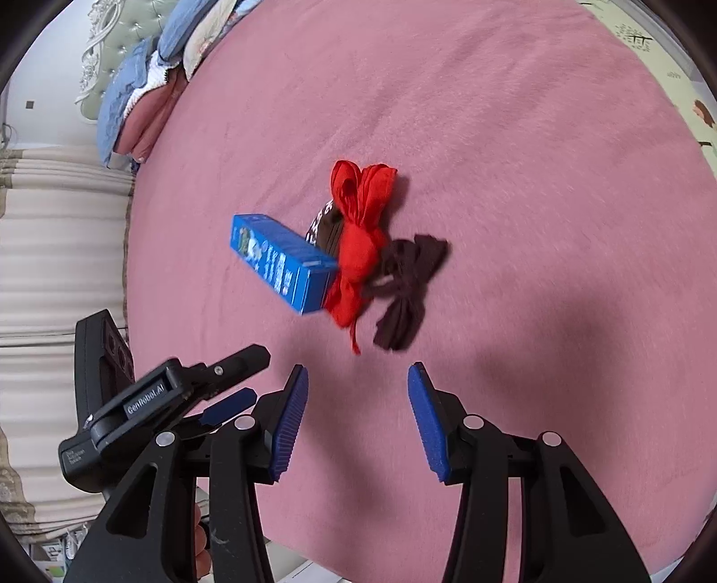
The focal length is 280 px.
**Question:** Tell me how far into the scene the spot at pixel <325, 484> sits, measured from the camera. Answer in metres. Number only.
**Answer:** 0.286

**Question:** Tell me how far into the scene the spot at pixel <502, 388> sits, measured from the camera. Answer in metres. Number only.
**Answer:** 0.183

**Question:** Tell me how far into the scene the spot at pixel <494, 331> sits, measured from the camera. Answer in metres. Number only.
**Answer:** 0.188

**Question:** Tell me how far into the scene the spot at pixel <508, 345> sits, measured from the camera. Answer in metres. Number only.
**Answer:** 0.182

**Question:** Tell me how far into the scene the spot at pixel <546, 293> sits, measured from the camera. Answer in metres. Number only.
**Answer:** 0.165

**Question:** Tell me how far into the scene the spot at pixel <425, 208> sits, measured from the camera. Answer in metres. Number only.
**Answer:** 0.218

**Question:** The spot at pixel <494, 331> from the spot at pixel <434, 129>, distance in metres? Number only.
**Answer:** 0.182

